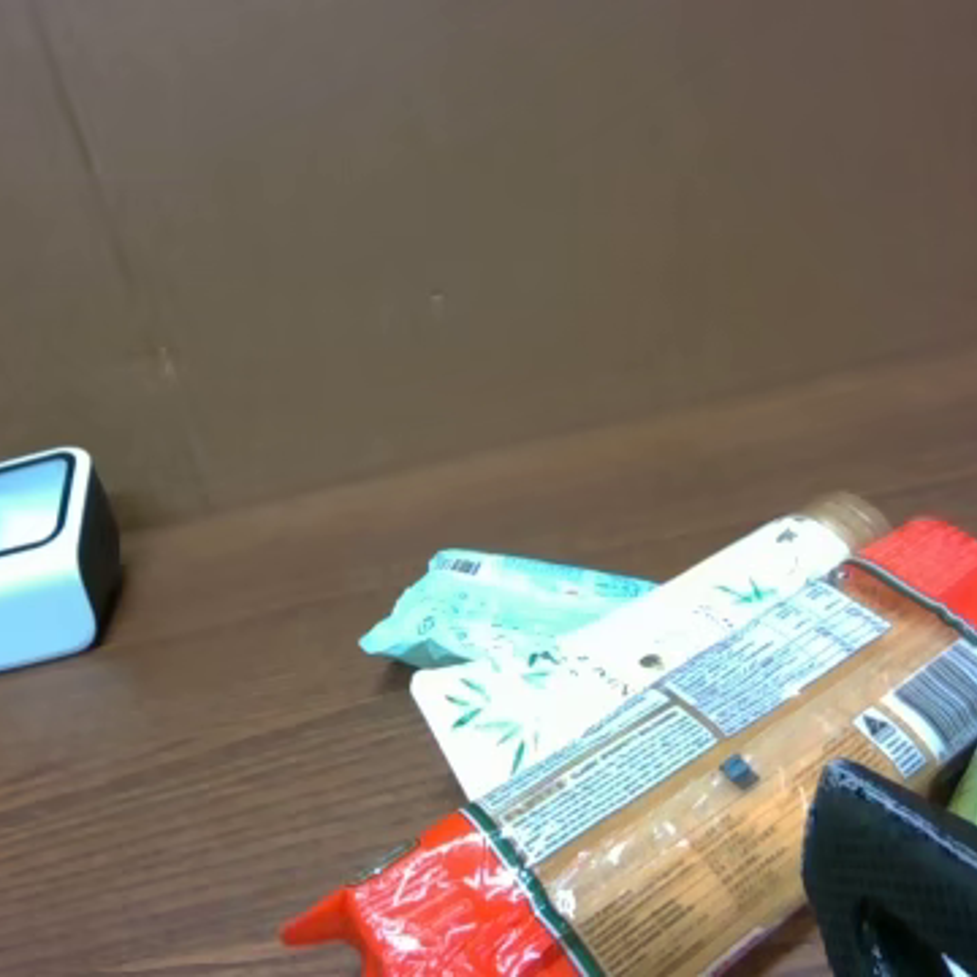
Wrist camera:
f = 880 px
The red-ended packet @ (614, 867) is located 0.18 metres from the end effector's fingertips.
